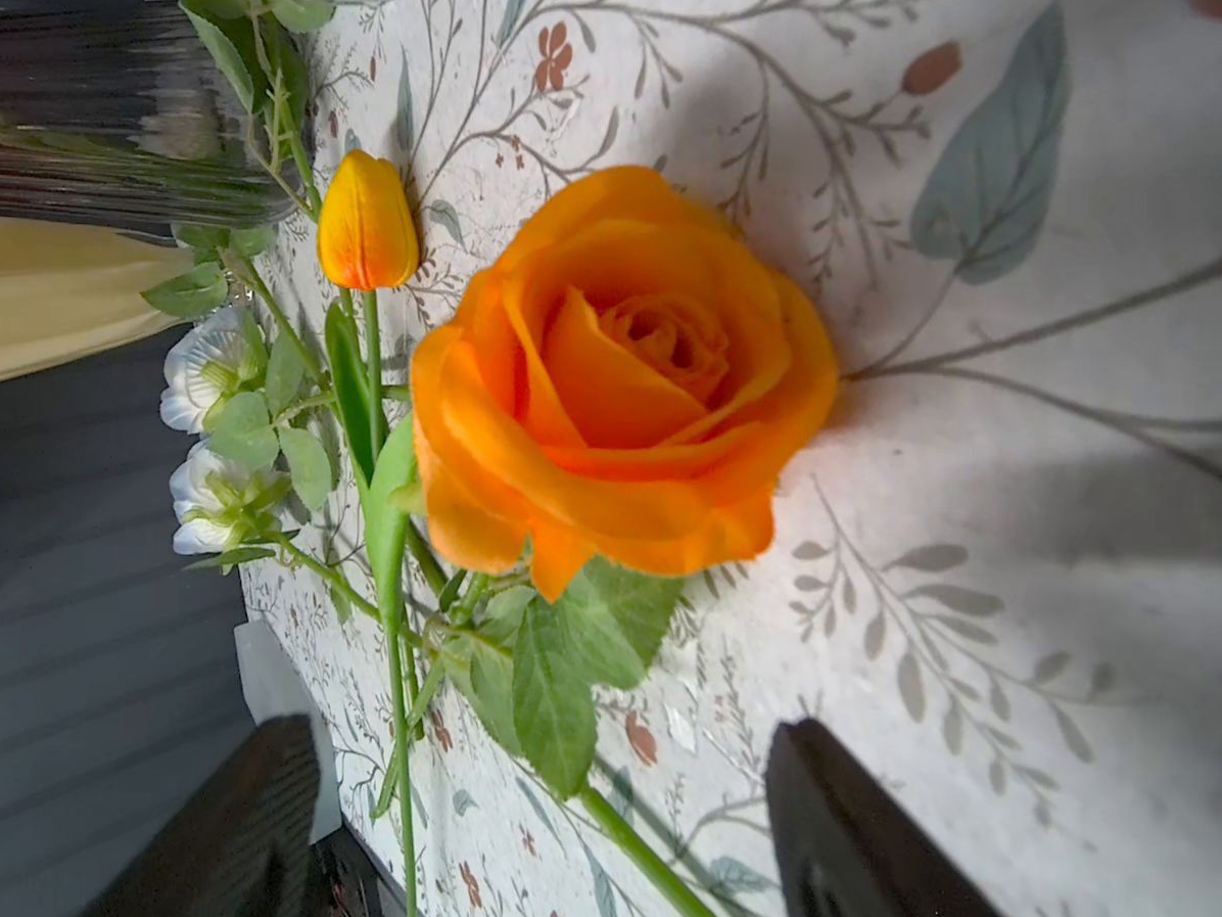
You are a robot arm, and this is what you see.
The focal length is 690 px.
Along the viewing direction, how far away is the orange rose near (626, 371), in millimeters? 104 mm
Along the viewing direction, how far away is the orange tulip near (368, 243), in millimeters? 234 mm
How wide does the hand have to open to take the orange tulip near (368, 243), in millimeters? 32 mm
